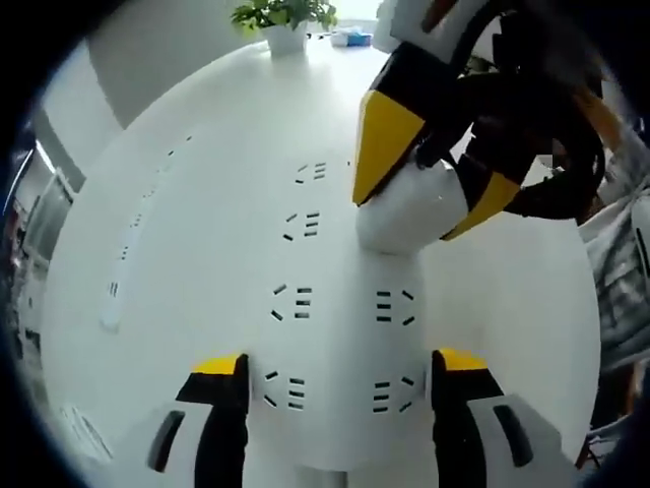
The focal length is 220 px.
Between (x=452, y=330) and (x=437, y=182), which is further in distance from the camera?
(x=452, y=330)

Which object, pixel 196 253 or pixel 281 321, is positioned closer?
pixel 281 321

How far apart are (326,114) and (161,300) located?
0.885 ft

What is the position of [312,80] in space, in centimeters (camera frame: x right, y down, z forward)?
(-4.3, -32.4, 29.6)

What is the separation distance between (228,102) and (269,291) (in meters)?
0.380

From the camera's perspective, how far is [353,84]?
0.281m

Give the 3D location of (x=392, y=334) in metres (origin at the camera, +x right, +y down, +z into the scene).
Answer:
(0.027, 0.037, 0.095)

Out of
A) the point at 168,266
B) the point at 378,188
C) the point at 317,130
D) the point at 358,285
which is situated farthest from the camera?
the point at 317,130

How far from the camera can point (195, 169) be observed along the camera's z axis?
194 millimetres

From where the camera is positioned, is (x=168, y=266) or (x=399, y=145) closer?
(x=399, y=145)

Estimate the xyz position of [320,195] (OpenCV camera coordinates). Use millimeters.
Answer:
(-9, -38, 128)

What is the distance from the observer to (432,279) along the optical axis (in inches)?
5.39

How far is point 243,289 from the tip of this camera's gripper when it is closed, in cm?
6.7

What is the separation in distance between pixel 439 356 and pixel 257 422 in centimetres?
9.4

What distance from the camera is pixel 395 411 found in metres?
0.079

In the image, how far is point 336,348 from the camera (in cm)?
9.0

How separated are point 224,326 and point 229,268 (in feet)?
0.137

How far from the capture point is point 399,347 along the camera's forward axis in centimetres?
9.4

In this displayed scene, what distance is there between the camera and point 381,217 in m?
0.086

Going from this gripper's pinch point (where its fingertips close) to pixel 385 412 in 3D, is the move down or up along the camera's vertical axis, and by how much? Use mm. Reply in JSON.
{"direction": "down", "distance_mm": 21}

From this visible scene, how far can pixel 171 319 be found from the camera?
4.89 inches

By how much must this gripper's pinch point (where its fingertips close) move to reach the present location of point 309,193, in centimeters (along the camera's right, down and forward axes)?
(-1.4, -9.0, 0.7)

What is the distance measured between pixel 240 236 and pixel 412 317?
13.2 cm

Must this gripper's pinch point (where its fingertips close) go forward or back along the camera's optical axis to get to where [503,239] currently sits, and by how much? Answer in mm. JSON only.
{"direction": "forward", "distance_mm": 26}

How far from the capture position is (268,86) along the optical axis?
0.968ft

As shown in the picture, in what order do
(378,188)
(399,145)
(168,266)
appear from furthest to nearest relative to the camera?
1. (168,266)
2. (378,188)
3. (399,145)

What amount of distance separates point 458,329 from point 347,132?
214mm
